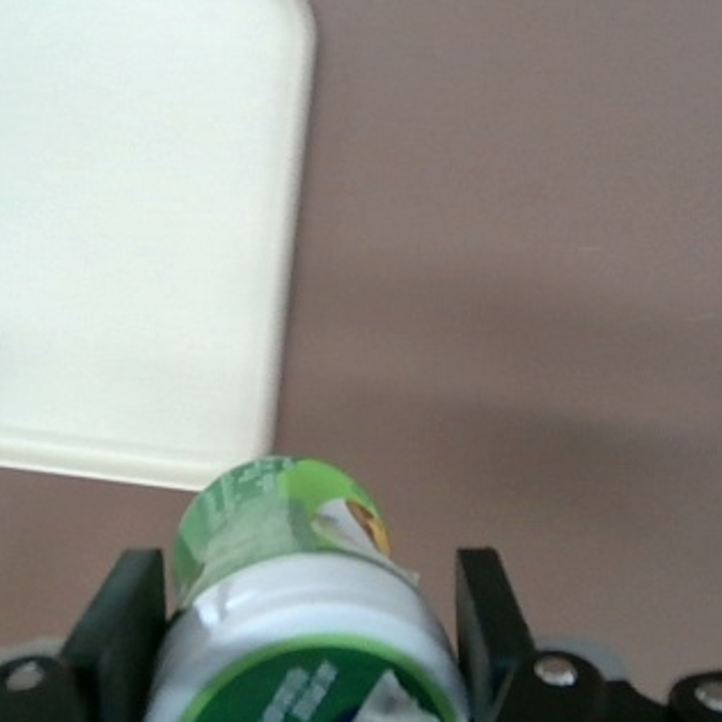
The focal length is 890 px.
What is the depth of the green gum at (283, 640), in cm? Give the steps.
Real size ≈ 4.3 cm
Edges: (166, 640), (448, 640)
Size in pixels = 448 - 166 = 282 px
Distance = focal length * real size / size in pixels = 890 * 4.3 / 282 = 13.6 cm
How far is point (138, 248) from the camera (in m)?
0.45
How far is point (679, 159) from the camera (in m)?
0.44
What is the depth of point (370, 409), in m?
0.47
